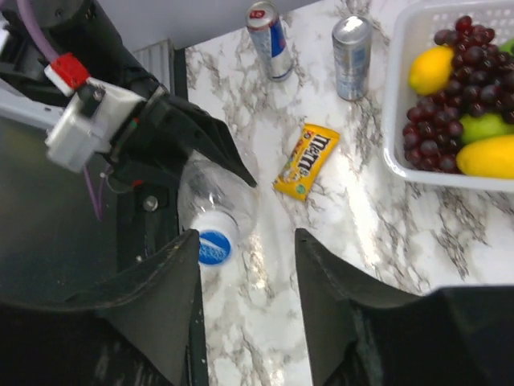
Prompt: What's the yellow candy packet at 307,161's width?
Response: Approximately 5.3 centimetres.

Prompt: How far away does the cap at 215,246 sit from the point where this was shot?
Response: Approximately 18.9 centimetres.

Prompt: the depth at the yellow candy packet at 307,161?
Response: Approximately 49.9 centimetres.

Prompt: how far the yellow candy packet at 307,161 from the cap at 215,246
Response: Approximately 33.8 centimetres.

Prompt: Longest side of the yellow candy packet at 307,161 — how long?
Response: Approximately 12.9 centimetres.

